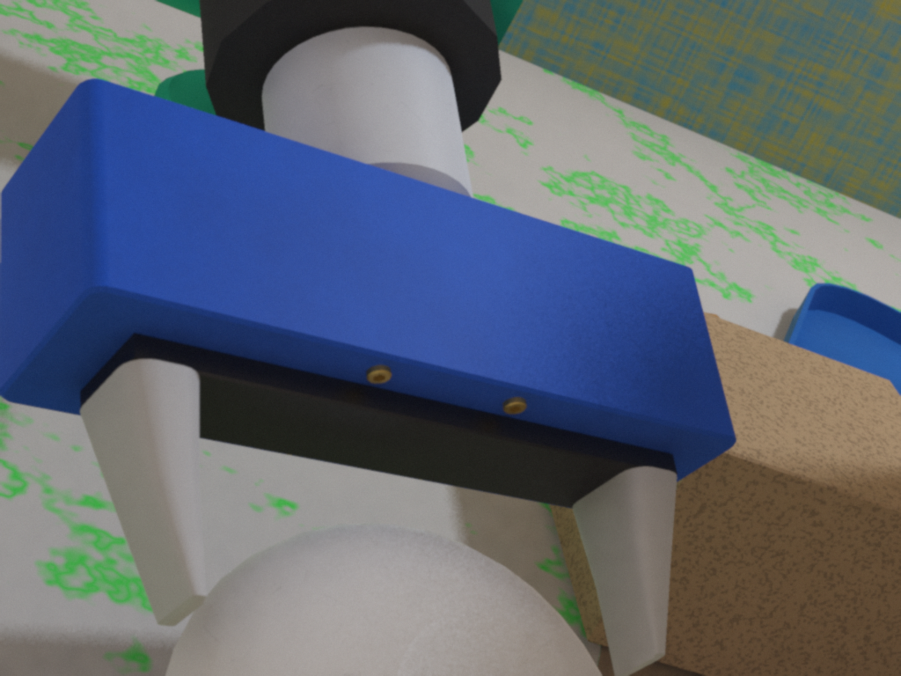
The distance between the lens and pixel (534, 114) is 0.96 m.
The distance between the lens and pixel (710, 299) is 0.80 m.
The distance between the lens and pixel (456, 372) is 0.31 m.
The distance between the lens and pixel (270, 480) is 0.48 m.
The distance between the lens and pixel (865, 66) is 1.08 m.
The distance between the lens and pixel (508, 356) is 0.32 m.
In camera coordinates, pixel (362, 674) has a depth of 0.27 m.
Taking depth into account, pixel (362, 674) and pixel (534, 114) are 0.72 m apart.
